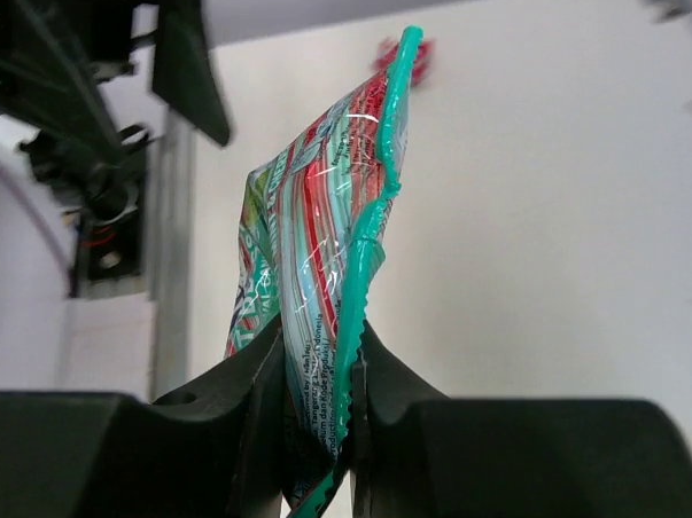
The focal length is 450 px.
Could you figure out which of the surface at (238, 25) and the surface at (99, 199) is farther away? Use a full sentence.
In terms of distance to the camera, between the surface at (238, 25) and the surface at (99, 199) the larger belongs to the surface at (238, 25).
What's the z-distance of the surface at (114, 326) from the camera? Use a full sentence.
The z-distance from the camera to the surface at (114, 326) is 509 millimetres.
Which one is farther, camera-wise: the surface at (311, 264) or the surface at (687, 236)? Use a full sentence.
Between the surface at (311, 264) and the surface at (687, 236), the one lying at greater depth is the surface at (687, 236).
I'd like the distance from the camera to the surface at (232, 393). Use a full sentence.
The distance from the camera to the surface at (232, 393) is 77 millimetres.
